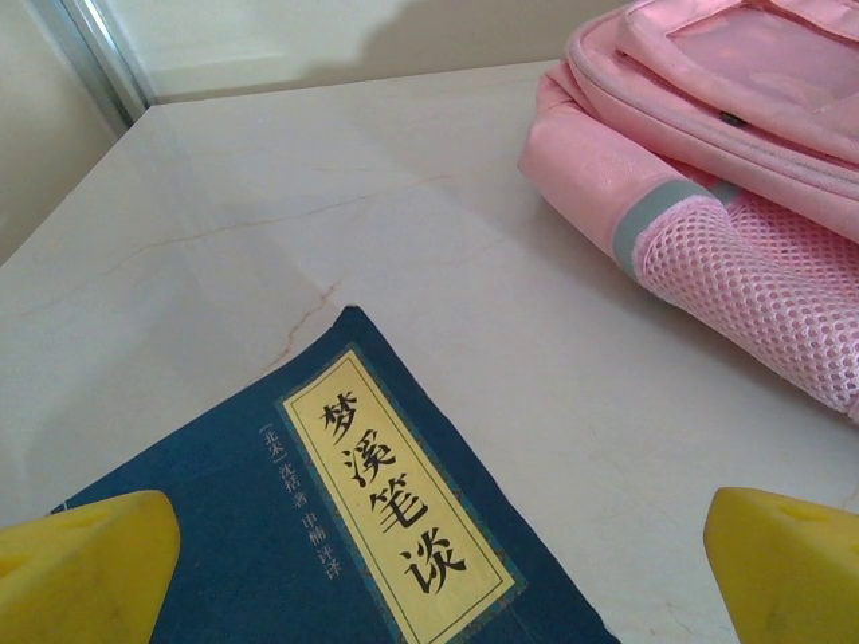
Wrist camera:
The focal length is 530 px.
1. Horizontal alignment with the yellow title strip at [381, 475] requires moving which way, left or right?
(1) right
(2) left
2
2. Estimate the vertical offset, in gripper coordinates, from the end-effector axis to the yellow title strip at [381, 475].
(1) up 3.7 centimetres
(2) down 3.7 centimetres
2
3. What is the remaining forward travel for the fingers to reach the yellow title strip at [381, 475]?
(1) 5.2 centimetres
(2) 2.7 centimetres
1
